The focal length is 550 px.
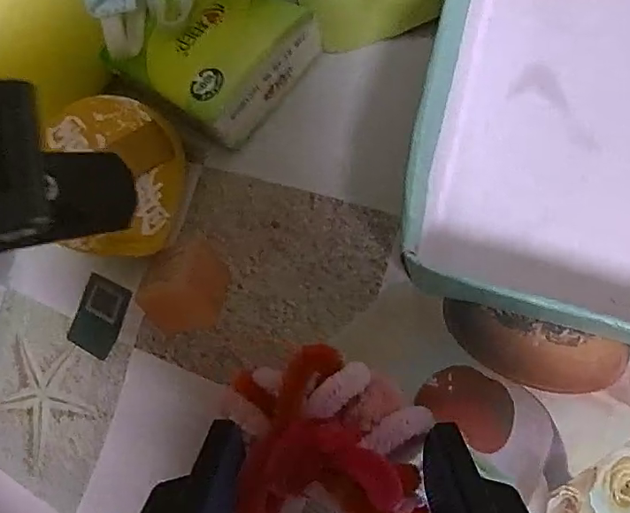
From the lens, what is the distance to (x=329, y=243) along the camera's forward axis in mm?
155

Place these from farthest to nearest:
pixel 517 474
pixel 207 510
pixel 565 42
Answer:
pixel 565 42 → pixel 517 474 → pixel 207 510

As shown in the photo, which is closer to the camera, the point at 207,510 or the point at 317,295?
the point at 207,510

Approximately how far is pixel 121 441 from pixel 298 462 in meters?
0.074

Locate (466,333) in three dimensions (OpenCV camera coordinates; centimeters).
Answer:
(4.0, 2.0, 13.9)

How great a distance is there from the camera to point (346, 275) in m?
0.151

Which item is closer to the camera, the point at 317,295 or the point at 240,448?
the point at 240,448

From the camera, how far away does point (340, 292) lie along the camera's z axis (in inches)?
5.92

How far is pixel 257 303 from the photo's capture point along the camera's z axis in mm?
156

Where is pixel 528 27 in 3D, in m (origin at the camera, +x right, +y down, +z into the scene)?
(0.067, -0.074, 0.153)

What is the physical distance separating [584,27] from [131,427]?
191mm

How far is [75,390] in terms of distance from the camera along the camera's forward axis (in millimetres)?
163

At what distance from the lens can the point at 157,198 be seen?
6.32 inches

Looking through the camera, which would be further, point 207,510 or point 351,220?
point 351,220

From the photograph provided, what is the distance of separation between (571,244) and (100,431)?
0.496ft

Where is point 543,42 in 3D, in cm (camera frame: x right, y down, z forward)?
(7.1, -6.8, 15.1)

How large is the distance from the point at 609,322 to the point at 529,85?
76 millimetres

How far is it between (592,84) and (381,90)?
6.6 cm

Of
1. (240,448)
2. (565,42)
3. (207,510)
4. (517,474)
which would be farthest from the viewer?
(565,42)

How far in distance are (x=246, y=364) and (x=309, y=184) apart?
5.6 centimetres

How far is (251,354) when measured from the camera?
0.498ft

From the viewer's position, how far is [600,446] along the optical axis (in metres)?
0.122

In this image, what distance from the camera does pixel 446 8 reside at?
0.129 metres
